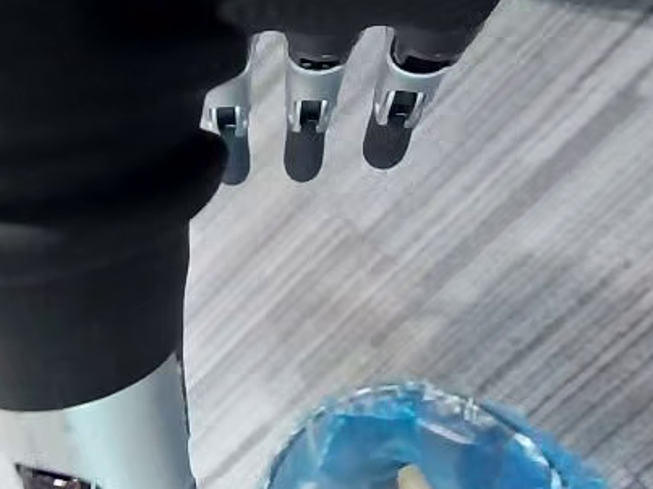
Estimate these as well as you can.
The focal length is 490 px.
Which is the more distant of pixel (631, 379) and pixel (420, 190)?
pixel (420, 190)

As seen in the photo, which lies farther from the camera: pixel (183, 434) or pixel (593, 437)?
pixel (593, 437)

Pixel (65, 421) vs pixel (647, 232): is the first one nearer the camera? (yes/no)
Yes

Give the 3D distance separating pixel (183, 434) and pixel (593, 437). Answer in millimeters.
551

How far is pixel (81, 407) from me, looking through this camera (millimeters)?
57

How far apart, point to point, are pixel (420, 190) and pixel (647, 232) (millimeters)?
247

